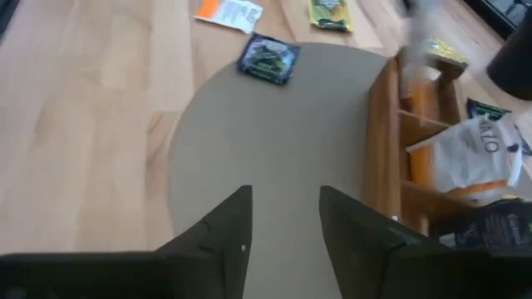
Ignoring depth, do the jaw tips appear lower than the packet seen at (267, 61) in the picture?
yes
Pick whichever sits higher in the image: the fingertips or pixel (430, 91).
pixel (430, 91)
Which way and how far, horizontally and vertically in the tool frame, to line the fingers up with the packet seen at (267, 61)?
left by 0.8 cm; up by 4.3 cm
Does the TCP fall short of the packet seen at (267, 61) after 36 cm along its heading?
no
